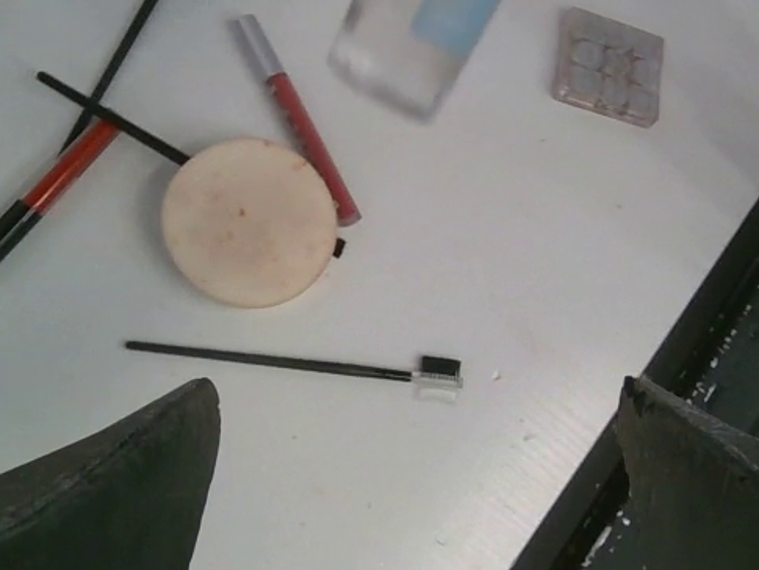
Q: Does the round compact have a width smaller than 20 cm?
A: yes
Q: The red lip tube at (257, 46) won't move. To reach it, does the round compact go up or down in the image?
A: up
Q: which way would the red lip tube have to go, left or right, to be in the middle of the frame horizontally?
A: right
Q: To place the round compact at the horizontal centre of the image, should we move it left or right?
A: right
